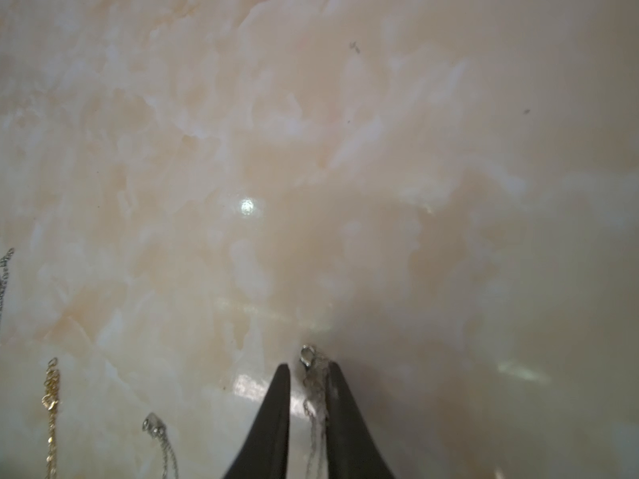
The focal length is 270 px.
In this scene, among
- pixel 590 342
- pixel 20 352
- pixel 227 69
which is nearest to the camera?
pixel 590 342

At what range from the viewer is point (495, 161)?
8.5cm

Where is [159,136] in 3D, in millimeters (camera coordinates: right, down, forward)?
(-78, -47, 126)

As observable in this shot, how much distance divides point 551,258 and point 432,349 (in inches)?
1.68

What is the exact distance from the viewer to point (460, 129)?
88mm

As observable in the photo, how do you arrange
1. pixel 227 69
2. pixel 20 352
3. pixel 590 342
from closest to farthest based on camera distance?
pixel 590 342 < pixel 227 69 < pixel 20 352

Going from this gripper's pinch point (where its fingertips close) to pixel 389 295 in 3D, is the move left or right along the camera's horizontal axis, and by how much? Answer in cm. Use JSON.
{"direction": "right", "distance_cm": 2.8}

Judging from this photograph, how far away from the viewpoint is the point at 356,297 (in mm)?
98

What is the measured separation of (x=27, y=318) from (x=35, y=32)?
16.9 cm

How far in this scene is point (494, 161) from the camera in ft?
0.28

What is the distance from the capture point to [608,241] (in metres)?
0.08

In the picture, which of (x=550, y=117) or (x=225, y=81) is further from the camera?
(x=225, y=81)

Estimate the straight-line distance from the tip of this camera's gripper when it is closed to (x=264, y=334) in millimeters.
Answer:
25

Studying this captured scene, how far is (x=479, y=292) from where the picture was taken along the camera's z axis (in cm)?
8.7

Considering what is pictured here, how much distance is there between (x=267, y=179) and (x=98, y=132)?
109mm

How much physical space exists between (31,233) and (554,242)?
10.11 inches

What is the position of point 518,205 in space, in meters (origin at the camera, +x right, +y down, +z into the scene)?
(0.060, -0.010, 0.084)

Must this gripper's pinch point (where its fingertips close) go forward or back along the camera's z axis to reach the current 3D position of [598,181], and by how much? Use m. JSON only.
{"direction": "back", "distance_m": 0.018}

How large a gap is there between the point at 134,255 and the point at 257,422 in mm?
105

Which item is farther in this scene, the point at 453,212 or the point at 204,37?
the point at 204,37

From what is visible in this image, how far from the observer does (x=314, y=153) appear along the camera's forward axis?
0.10 m

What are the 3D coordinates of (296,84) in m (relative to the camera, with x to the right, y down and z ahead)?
(-0.009, -0.058, 0.105)

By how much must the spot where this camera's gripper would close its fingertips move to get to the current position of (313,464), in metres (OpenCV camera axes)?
(0.002, 0.031, 0.006)

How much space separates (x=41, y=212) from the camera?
153 mm

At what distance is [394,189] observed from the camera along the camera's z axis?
94 millimetres

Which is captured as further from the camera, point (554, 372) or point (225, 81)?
point (225, 81)
